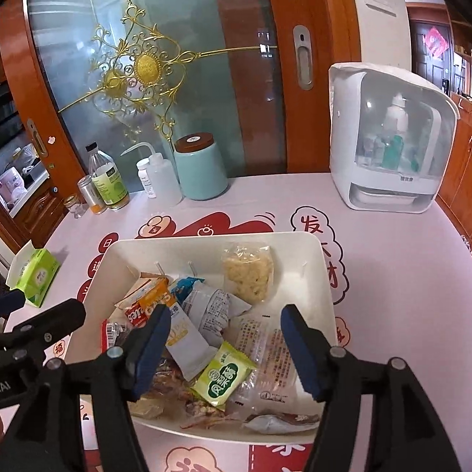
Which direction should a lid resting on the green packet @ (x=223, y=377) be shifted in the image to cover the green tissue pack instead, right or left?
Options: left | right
left
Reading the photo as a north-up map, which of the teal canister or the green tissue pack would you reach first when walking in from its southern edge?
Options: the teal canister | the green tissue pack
the green tissue pack
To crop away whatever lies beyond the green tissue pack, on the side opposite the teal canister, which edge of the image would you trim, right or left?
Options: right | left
left
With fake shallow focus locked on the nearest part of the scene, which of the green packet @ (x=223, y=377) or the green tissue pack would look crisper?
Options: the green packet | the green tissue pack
the green packet
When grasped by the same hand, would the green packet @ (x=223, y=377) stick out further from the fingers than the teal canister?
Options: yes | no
no
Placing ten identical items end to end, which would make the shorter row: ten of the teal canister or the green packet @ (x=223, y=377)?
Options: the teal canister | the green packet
the green packet
